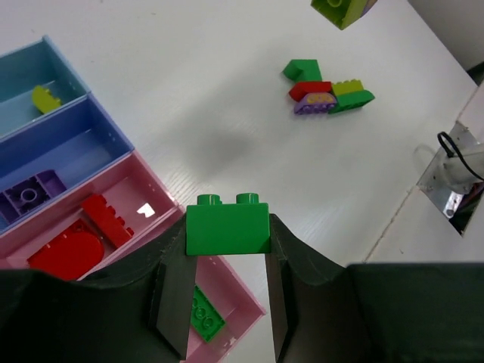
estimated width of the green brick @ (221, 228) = 1.9 cm
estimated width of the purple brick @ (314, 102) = 3.1 cm
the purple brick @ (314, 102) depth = 45.4 cm
